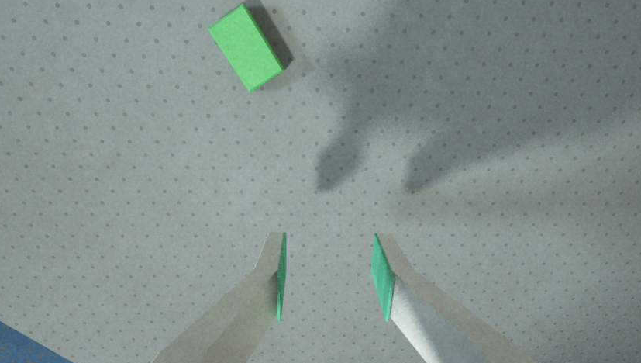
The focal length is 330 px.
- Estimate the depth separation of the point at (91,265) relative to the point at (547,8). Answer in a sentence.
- With the point at (547,8) set to zero depth, the point at (91,265) sits at 35 millimeters.
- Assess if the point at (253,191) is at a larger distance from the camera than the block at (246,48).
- yes
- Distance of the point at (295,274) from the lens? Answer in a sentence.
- The point at (295,274) has a depth from the camera of 192 millimeters.
